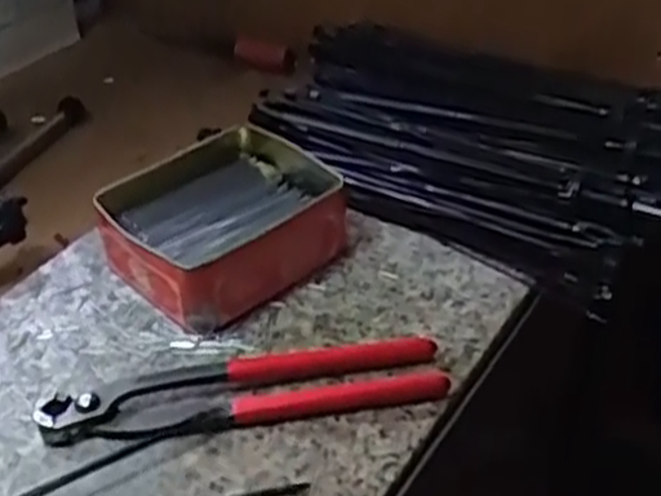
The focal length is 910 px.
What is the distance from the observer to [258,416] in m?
0.444

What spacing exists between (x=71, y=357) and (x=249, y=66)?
374 mm

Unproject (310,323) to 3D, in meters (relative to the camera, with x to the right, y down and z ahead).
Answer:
(-0.011, 0.042, 0.504)

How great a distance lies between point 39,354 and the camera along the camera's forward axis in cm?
49.3

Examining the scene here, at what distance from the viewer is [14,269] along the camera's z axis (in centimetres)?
58.5

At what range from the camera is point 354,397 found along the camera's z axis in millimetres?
452

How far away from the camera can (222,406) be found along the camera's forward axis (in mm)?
448

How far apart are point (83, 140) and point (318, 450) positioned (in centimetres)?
40.4

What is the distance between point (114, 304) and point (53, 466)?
0.117 metres

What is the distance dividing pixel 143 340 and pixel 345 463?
0.456ft

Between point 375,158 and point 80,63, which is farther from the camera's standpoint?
point 80,63

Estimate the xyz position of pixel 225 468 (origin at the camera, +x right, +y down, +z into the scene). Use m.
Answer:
(-0.049, 0.103, 0.428)

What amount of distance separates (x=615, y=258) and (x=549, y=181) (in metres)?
0.062

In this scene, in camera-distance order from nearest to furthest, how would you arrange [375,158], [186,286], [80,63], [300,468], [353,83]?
1. [300,468]
2. [186,286]
3. [375,158]
4. [353,83]
5. [80,63]

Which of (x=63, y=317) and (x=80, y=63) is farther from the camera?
(x=80, y=63)

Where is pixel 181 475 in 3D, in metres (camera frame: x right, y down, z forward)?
(-0.070, 0.107, 0.426)

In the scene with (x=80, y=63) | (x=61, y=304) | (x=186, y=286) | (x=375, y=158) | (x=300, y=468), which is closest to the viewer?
(x=300, y=468)

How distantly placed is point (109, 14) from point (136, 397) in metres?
0.499

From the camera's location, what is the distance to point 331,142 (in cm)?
62.9

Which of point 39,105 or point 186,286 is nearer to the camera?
point 186,286

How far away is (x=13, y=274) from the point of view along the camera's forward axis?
586 millimetres

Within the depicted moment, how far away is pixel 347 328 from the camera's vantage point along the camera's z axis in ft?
1.638

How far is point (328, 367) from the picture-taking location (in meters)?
0.470
